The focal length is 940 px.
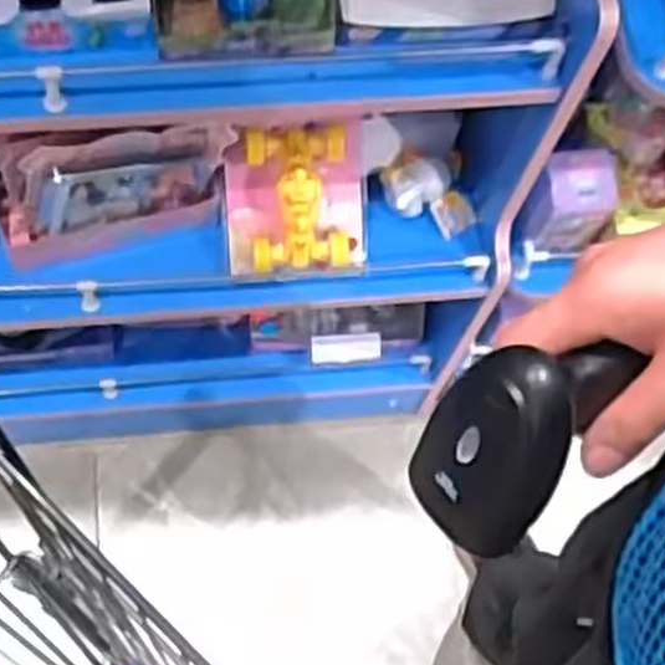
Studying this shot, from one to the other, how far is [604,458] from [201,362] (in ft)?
2.81

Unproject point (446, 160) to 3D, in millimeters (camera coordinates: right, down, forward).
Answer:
(121, -182, 1068)

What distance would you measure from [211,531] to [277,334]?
0.918 ft

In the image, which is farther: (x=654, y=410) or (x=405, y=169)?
(x=405, y=169)

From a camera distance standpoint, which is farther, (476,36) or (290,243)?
(290,243)

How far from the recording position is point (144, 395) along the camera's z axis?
1.19 m

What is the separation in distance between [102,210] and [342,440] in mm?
538

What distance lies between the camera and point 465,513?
411 mm

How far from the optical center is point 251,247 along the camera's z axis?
99.0cm

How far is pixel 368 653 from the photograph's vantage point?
120.5 centimetres

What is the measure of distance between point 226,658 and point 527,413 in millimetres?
902

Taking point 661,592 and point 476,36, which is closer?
point 661,592

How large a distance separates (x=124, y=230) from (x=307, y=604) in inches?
22.28

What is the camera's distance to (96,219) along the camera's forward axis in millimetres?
947

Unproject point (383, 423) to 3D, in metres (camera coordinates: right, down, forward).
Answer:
(0.071, 0.133, 1.350)

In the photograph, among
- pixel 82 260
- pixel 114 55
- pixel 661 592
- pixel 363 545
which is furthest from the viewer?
pixel 363 545

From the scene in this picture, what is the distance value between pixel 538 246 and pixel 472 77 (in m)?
0.28

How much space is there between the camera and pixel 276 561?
124.6cm

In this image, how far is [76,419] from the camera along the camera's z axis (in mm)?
1199

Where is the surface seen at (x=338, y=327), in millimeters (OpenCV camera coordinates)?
(6, -4, 1269)

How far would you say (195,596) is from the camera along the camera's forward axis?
1.21 meters

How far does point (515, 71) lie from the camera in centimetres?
85.0

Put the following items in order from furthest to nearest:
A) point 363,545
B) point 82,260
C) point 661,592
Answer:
point 363,545
point 82,260
point 661,592
